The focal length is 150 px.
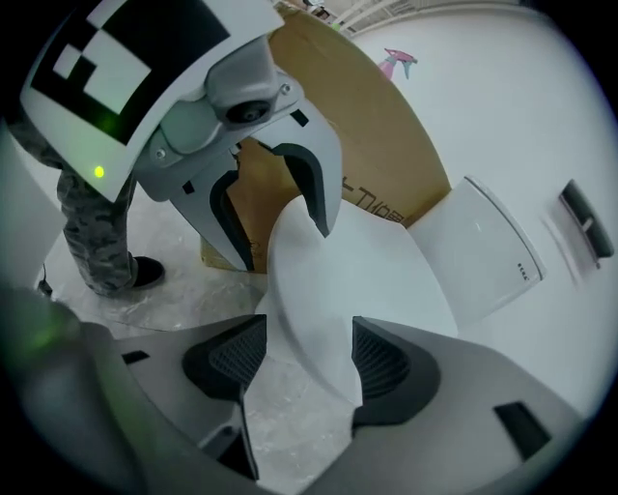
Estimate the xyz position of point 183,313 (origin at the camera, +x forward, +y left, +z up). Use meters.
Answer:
(0.344, 0.376, -0.208)

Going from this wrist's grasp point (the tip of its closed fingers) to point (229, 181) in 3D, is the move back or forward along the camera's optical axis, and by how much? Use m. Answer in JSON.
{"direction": "back", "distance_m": 0.027}

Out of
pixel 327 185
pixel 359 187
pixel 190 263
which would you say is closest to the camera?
pixel 327 185

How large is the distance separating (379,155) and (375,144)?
0.030m

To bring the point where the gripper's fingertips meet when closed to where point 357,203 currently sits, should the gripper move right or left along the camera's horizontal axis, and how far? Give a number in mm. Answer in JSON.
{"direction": "right", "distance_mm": 141}

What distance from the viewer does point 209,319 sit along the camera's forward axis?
14.67 inches

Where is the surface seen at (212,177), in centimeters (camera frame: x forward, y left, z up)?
(7.1, 5.4, 3.9)

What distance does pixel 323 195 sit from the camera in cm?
10.5

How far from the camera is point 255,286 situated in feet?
1.602

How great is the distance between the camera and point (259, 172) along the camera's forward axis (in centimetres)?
25.1

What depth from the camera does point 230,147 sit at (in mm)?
64

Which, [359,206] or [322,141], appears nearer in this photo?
[322,141]

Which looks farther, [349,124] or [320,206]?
[349,124]

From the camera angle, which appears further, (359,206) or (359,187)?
(359,206)

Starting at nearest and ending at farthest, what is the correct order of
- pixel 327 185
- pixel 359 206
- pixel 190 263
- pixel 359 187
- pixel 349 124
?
pixel 327 185 < pixel 349 124 < pixel 359 187 < pixel 359 206 < pixel 190 263

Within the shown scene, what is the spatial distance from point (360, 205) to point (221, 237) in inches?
14.23

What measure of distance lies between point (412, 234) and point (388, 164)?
0.846ft

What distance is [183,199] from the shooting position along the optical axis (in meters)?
0.070

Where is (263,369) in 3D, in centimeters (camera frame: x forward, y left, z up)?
(36.4, 13.6, -38.7)

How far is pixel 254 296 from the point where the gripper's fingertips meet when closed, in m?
0.422

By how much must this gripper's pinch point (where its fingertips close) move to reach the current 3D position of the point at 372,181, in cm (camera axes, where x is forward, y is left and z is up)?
(21.4, -16.6, 21.0)

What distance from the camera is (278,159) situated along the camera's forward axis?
0.241 meters

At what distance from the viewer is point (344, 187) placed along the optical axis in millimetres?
319

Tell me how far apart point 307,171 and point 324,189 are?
18 millimetres

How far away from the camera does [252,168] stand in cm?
24.3

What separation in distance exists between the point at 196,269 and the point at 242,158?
407mm

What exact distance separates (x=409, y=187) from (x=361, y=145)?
215 mm
